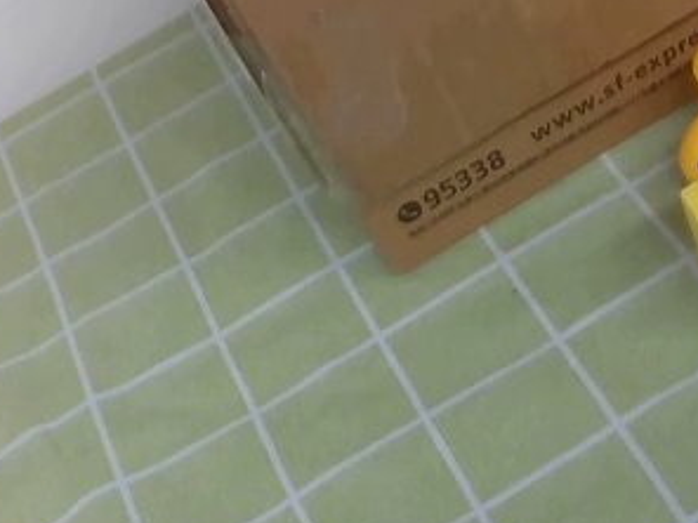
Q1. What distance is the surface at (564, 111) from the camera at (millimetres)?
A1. 474

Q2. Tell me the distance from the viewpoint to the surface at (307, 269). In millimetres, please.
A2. 521

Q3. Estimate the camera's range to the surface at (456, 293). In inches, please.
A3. 19.2

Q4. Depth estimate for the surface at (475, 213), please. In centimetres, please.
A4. 49.2

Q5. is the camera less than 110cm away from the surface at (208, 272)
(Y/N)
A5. Y.

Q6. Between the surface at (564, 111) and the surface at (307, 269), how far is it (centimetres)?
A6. 11.2

